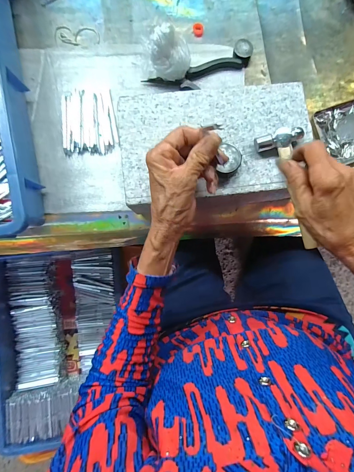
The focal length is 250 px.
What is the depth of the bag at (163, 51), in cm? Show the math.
Edge pixels: (166, 22), (166, 81)
Real size ≈ 8.7 cm
Size in the image = 81 − 22 = 59 px
Depth = focal length × real size / size in the image = 250 × 8.7 / 59 = 36.9 cm
